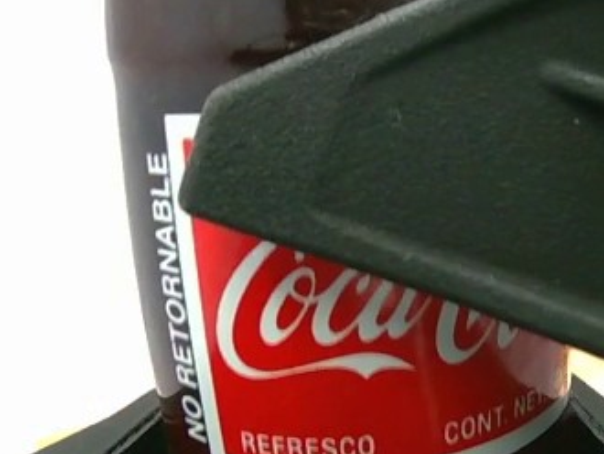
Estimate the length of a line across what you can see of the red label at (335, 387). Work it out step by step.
Real size: about 4.4 cm
Opposite edges: (193, 342), (520, 447)
Size in pixels = sqrt((520 - 193)^2 + (447 - 342)^2) = 343 px
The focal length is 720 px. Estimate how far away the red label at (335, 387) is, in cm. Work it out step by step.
Distance from the camera = focal length * real size / size in pixels = 720 * 4.4 / 343 = 9.2 cm
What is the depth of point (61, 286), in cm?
40.3
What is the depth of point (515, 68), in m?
0.068
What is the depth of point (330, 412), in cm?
8.5
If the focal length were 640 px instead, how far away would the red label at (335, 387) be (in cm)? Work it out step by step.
Distance from the camera = focal length * real size / size in pixels = 640 * 4.4 / 343 = 8.2 cm
